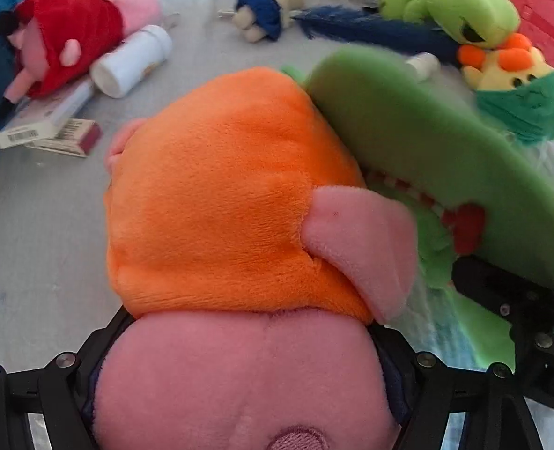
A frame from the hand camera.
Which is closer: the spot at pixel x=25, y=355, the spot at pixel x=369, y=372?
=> the spot at pixel x=369, y=372
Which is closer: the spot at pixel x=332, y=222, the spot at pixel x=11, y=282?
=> the spot at pixel x=332, y=222
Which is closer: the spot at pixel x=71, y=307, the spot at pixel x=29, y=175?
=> the spot at pixel x=71, y=307
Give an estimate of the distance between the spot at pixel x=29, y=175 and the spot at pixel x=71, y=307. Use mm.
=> 144 mm
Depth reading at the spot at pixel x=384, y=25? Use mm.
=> 284 mm
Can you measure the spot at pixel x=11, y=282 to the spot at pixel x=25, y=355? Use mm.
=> 61 mm
